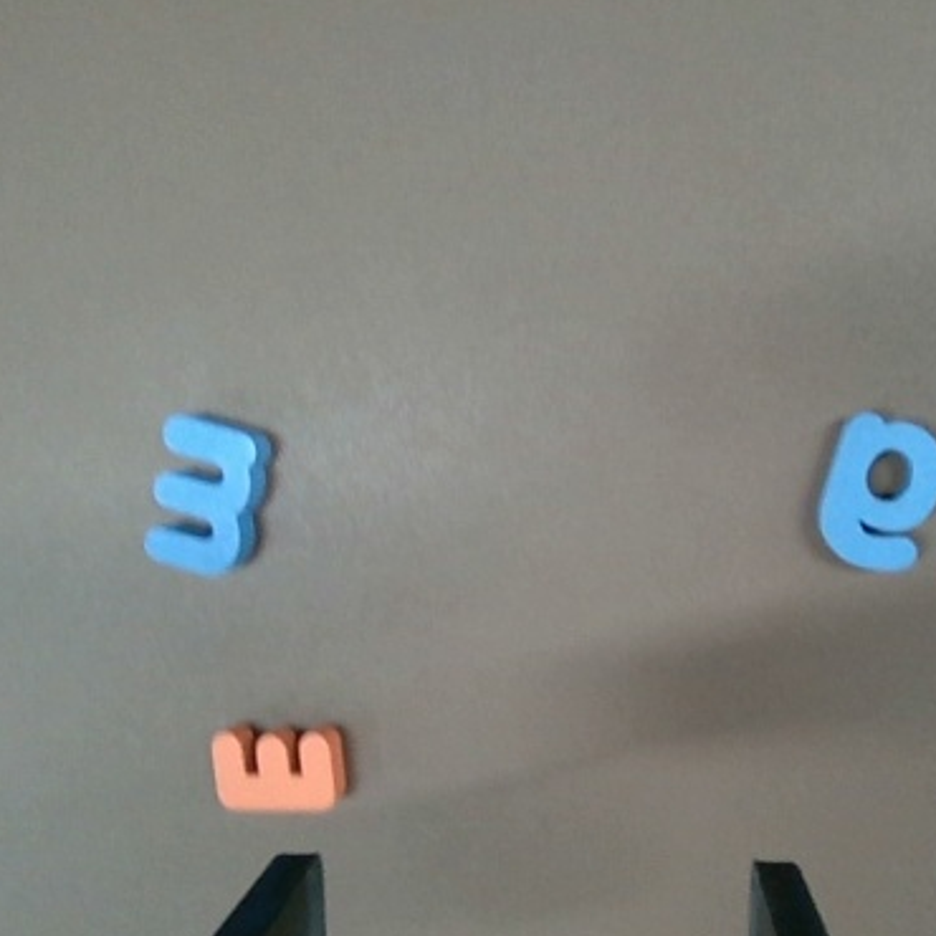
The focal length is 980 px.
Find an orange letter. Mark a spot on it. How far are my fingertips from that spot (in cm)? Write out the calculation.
Where the fingertips would meet: pixel (535, 927), depth ≈ 16.4 cm
Orange letter: pixel (282, 765), depth ≈ 24.4 cm
Forward = object depth - fingertip depth = 24.4 - 16.4 = 8.0 cm
Right of the fingertips ≈ -6.8 cm
Down from the fingertips ≈ -1.0 cm
Straight-line distance = sqrt(forward^2 + right^2 + down^2) = sqrt(8.0^2 + (-6.8)^2 + (-1.0)^2) = 10.5 cm
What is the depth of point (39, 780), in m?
0.262
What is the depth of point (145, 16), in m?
0.224
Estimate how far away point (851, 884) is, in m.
0.241
